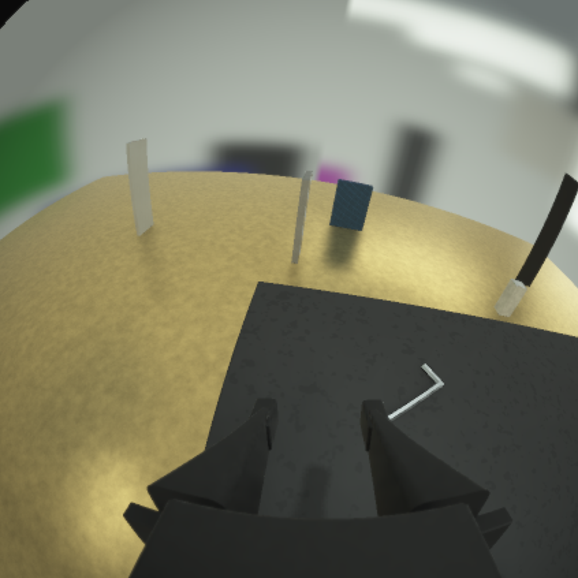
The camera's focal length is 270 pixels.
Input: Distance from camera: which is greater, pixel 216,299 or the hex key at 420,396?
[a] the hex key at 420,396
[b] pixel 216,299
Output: [b] pixel 216,299
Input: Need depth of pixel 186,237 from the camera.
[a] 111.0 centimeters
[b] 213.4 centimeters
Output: [b] 213.4 centimeters
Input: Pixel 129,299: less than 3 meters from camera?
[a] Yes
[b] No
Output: [a] Yes
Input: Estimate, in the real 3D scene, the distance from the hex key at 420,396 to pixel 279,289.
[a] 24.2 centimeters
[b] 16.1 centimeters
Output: [b] 16.1 centimeters
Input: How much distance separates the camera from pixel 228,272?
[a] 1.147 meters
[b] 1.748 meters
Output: [b] 1.748 meters
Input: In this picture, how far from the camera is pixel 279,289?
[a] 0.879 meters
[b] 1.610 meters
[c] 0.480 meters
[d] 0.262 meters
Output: [d] 0.262 meters
